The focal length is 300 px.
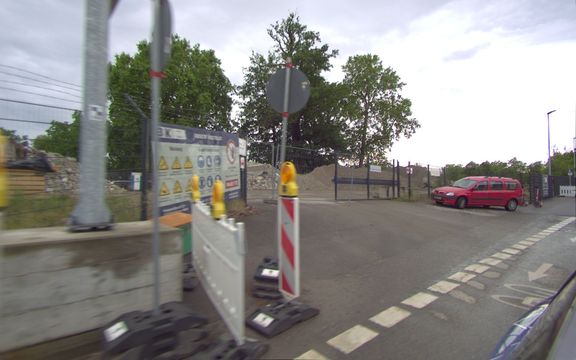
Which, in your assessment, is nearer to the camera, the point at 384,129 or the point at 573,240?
the point at 573,240

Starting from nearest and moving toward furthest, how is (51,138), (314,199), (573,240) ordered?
(573,240) → (314,199) → (51,138)

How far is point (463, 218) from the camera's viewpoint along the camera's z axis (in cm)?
1094

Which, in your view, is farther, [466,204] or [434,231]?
[466,204]

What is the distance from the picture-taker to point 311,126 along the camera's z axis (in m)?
39.6

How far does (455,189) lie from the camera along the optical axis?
14693 millimetres

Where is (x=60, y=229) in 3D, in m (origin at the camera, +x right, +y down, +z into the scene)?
(-2.34, 0.53, 3.11)

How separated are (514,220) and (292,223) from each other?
9175 millimetres

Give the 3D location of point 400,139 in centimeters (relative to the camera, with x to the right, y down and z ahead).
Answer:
(1715, -532, 4393)

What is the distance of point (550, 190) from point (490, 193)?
1572cm

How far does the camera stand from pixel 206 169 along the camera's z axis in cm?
677

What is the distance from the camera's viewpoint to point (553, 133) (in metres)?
28.9

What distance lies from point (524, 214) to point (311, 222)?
10885 millimetres

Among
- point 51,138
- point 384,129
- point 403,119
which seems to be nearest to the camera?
point 403,119

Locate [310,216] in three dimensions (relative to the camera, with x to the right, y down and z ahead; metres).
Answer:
(0.78, 1.12, 8.77)

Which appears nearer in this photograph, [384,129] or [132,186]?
[132,186]

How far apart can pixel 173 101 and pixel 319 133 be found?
43235 millimetres

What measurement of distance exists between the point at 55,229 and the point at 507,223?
12544mm

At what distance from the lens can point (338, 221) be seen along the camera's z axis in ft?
28.3

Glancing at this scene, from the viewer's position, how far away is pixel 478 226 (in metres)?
9.58

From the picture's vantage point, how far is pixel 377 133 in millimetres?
53896

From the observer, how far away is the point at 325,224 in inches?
319

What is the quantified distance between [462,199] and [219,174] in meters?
12.5
